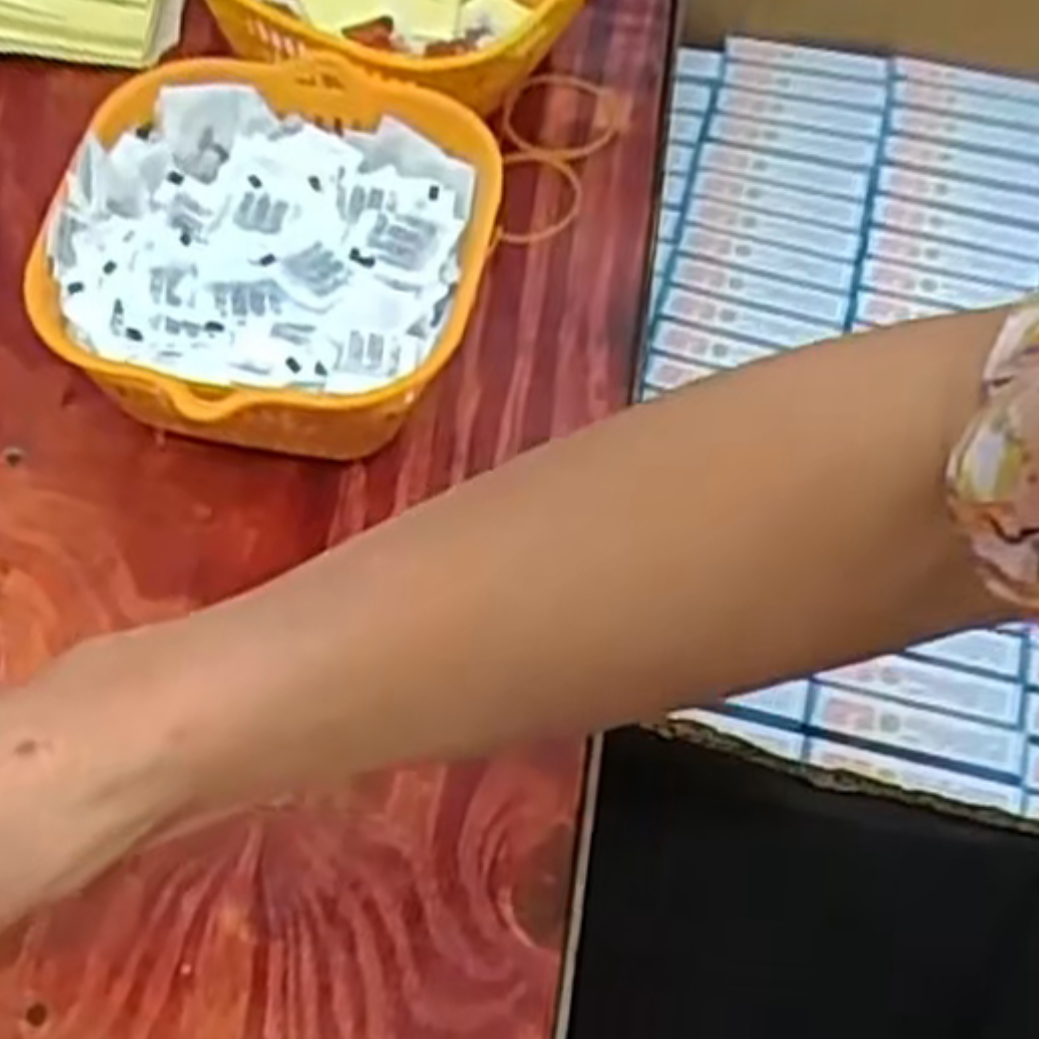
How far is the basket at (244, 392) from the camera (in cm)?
47.3
